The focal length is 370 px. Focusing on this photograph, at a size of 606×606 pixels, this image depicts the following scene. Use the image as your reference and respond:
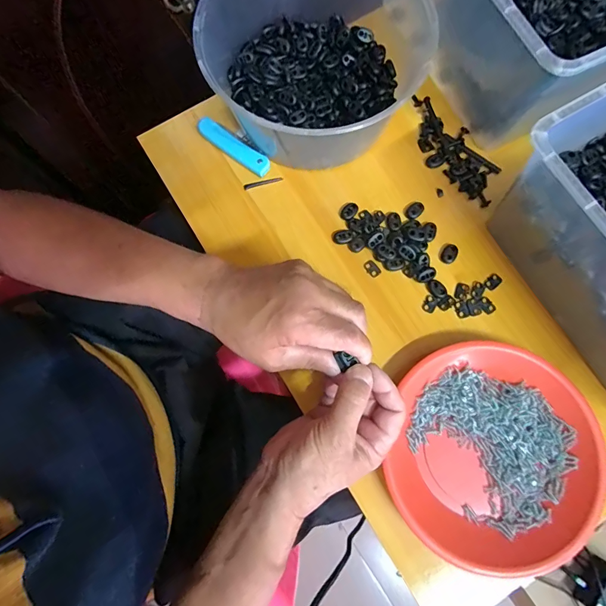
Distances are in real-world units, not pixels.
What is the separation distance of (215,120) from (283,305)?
290mm

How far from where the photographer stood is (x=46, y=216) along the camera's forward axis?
0.305m

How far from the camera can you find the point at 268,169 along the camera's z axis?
423 millimetres

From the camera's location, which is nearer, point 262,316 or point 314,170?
point 262,316

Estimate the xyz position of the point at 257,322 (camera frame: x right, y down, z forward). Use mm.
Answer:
(-33, 14, 269)

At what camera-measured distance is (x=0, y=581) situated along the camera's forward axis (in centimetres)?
19.1

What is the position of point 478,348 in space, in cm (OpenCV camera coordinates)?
(16.8, 4.4, 36.2)

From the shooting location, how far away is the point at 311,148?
0.406 metres

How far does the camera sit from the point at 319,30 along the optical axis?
1.440ft

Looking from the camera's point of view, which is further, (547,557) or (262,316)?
(547,557)

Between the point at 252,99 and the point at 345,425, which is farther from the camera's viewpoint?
the point at 252,99

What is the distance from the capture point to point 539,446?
353 millimetres

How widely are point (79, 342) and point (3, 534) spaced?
0.667 ft

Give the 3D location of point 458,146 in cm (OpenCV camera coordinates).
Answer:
(17.7, -17.9, 43.0)

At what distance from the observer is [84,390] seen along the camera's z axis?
329mm

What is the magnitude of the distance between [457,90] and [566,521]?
1.518 ft

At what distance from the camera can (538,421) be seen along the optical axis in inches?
14.12

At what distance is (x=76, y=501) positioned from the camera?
253 mm

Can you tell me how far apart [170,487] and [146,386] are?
0.337ft

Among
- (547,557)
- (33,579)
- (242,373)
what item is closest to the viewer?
(33,579)

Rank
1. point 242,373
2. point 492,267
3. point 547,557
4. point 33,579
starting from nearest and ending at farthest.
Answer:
1. point 33,579
2. point 547,557
3. point 492,267
4. point 242,373

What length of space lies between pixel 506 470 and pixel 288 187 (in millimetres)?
358

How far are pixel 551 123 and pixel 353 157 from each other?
0.641ft
